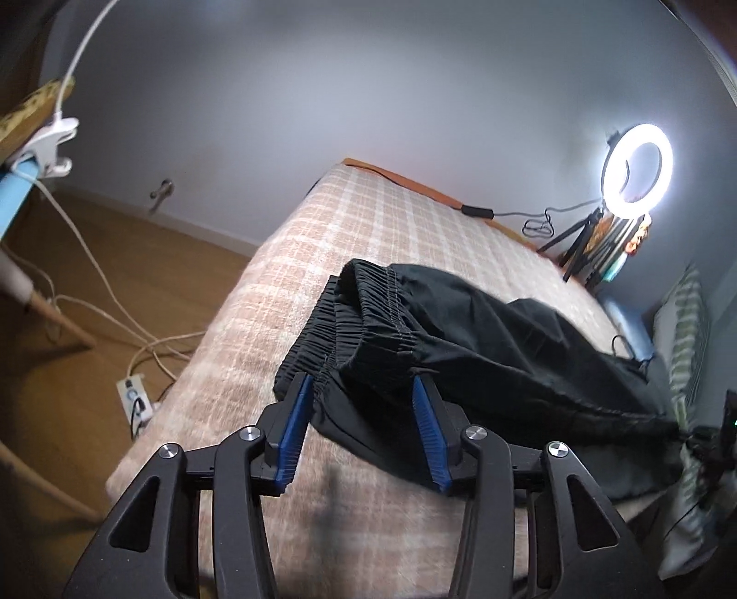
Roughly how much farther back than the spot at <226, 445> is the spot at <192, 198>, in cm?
about 56.7 centimetres

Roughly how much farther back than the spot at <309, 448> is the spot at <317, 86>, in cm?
about 29.7 centimetres

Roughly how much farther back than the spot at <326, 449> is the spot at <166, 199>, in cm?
about 48.6 centimetres

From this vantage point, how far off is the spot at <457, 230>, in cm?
about 44.1 centimetres

